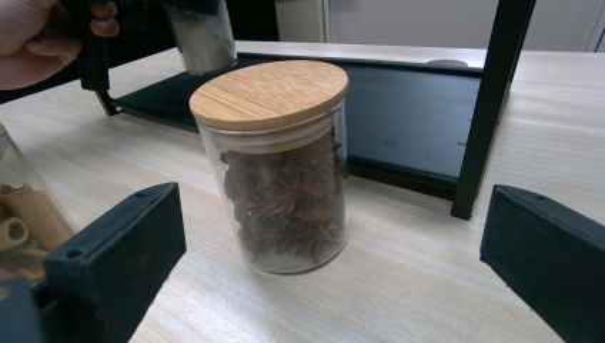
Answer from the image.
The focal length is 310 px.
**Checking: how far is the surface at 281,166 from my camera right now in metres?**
roughly 0.122 m

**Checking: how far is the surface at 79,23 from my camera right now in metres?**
roughly 0.289 m

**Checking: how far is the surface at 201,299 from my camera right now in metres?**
roughly 0.152 m

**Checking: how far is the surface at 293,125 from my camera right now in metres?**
roughly 0.111 m

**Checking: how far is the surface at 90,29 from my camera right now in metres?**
roughly 0.291 m

